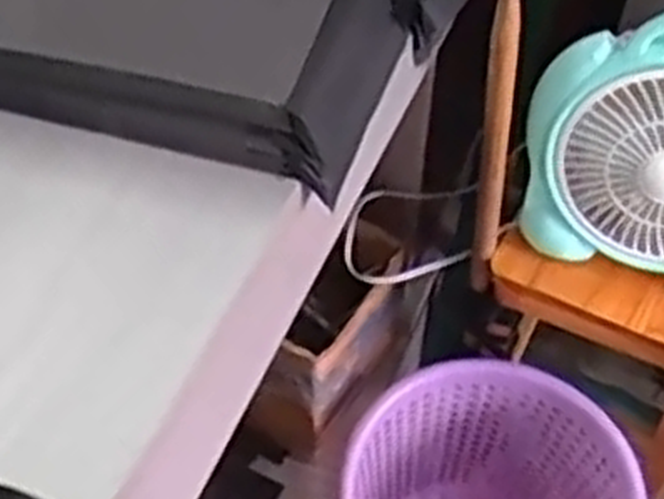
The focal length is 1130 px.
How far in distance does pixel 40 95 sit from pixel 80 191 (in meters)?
0.068

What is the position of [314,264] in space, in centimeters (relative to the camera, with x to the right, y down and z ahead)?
(-1.1, 0.9, 68.2)

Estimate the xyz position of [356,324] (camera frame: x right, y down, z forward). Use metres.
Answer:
(0.022, 0.069, 1.028)

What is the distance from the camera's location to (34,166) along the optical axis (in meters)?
0.661

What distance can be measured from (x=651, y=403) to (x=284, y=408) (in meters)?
0.490

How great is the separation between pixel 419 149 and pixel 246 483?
359 millimetres

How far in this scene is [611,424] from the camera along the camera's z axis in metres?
1.040

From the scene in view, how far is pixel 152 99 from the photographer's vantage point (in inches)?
25.17

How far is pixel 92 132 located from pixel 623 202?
1.527 ft

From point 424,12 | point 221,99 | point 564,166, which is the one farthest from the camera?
point 564,166

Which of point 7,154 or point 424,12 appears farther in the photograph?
point 424,12

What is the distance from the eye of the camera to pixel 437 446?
1.161 m

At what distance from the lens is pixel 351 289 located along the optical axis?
3.607ft

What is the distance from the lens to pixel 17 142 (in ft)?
2.218

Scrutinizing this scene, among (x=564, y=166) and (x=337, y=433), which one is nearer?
(x=564, y=166)

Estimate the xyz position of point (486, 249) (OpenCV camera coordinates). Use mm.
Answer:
(138, 0, 1006)

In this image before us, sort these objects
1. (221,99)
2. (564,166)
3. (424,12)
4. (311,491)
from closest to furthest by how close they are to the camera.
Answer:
1. (221,99)
2. (424,12)
3. (564,166)
4. (311,491)

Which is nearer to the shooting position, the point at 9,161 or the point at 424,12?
the point at 9,161

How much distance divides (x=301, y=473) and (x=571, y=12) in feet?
1.891

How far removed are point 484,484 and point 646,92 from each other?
1.815 ft

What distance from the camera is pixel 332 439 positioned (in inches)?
44.63

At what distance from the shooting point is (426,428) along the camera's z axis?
44.03 inches

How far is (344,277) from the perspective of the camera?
110.3cm
